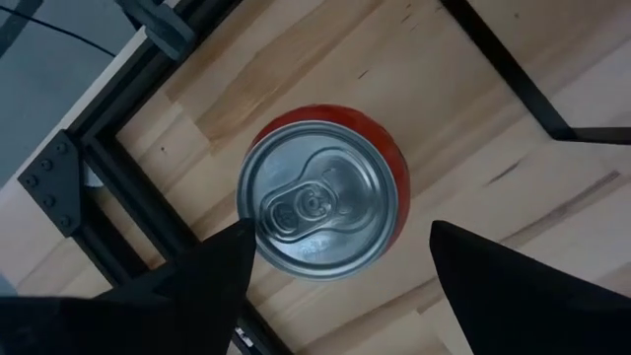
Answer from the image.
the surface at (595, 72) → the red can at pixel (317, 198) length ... 20 cm
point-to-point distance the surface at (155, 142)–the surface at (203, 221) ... 7 cm
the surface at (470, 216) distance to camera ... 22 cm
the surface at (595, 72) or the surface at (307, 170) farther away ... the surface at (595, 72)
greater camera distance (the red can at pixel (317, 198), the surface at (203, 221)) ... the surface at (203, 221)
